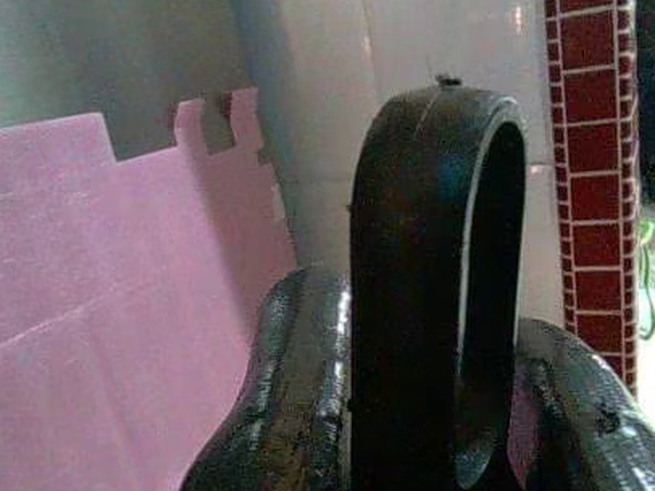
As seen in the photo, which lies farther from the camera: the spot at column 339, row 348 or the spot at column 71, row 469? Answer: spot at column 71, row 469
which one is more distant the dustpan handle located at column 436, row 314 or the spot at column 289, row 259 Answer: spot at column 289, row 259
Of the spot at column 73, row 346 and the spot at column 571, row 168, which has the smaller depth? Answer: spot at column 73, row 346
